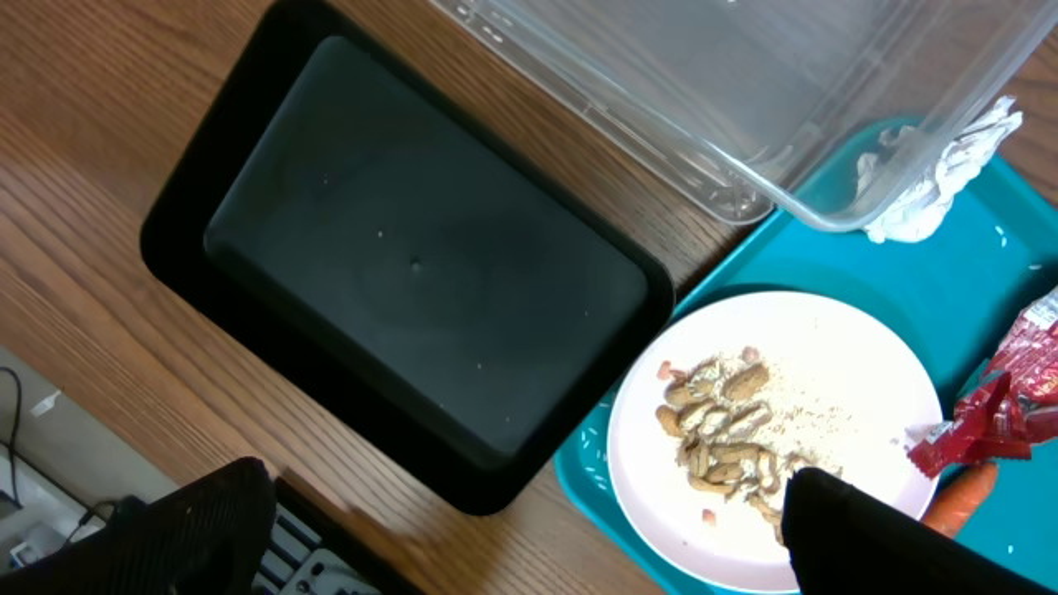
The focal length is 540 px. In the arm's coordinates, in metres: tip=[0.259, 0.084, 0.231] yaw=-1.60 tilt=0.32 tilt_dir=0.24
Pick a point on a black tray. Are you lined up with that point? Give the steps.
Black tray: at (357, 230)
Going straight down, the gripper lands at: (563, 297)
Gap right in the picture ≈ -0.128 m
Gap up in the picture ≈ 0.039 m
Picture right, in the arm's axes = (cos(yaw), sin(yaw)) = (cos(-1.60), sin(-1.60)) = (-0.029, -1.000)
Picture up, in the arm's axes = (-sin(yaw), cos(yaw)) = (1.000, -0.029)
Move = gap right × picture right + gap up × picture up = -0.128 × (-0.029, -1.000) + 0.039 × (1.000, -0.029) = (0.043, 0.127) m
New position = tip + move = (0.259, 0.084) + (0.043, 0.127) = (0.302, 0.211) m
Distance to move = √(0.043² + 0.127²) = 0.134 m
Lined up (within 0.02 m)? 0.134 ≥ 0.02, so no
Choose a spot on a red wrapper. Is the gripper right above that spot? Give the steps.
Red wrapper: at (1004, 420)
Going straight down, the gripper lands at: (563, 297)
Gap right in the picture ≈ 0.244 m
Gap up in the picture ≈ -0.058 m
Picture right, in the arm's axes = (cos(yaw), sin(yaw)) = (cos(-1.60), sin(-1.60)) = (-0.029, -1.000)
Picture up, in the arm's axes = (-sin(yaw), cos(yaw)) = (1.000, -0.029)
Move = gap right × picture right + gap up × picture up = 0.244 × (-0.029, -1.000) + (-0.058) × (1.000, -0.029) = (-0.065, -0.242) m
New position = tip + move = (0.259, 0.084) + (-0.065, -0.242) = (0.194, -0.158) m
Distance to move = √((-0.065)² + (-0.242)²) = 0.251 m
Lined up (within 0.02 m)? 0.251 ≥ 0.02, so no
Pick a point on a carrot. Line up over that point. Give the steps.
Carrot: at (964, 495)
Going straight down, the gripper lands at: (563, 297)
Gap right in the picture ≈ 0.234 m
Gap up in the picture ≈ -0.106 m
Picture right, in the arm's axes = (cos(yaw), sin(yaw)) = (cos(-1.60), sin(-1.60)) = (-0.029, -1.000)
Picture up, in the arm's axes = (-sin(yaw), cos(yaw)) = (1.000, -0.029)
Move = gap right × picture right + gap up × picture up = 0.234 × (-0.029, -1.000) + (-0.106) × (1.000, -0.029) = (-0.113, -0.231) m
New position = tip + move = (0.259, 0.084) + (-0.113, -0.231) = (0.146, -0.147) m
Distance to move = √((-0.113)² + (-0.231)²) = 0.257 m
Lined up before moving (within 0.02 m)? 0.257 ≥ 0.02, so no
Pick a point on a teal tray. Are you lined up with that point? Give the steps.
Teal tray: at (946, 288)
Going straight down, the gripper lands at: (563, 297)
Gap right in the picture ≈ 0.219 m
Gap up in the picture ≈ 0.011 m
Picture right, in the arm's axes = (cos(yaw), sin(yaw)) = (cos(-1.60), sin(-1.60)) = (-0.029, -1.000)
Picture up, in the arm's axes = (-sin(yaw), cos(yaw)) = (1.000, -0.029)
Move = gap right × picture right + gap up × picture up = 0.219 × (-0.029, -1.000) + 0.011 × (1.000, -0.029) = (0.005, -0.219) m
New position = tip + move = (0.259, 0.084) + (0.005, -0.219) = (0.264, -0.135) m
Distance to move = √(0.005² + (-0.219)²) = 0.219 m
Lined up (within 0.02 m)? 0.219 ≥ 0.02, so no
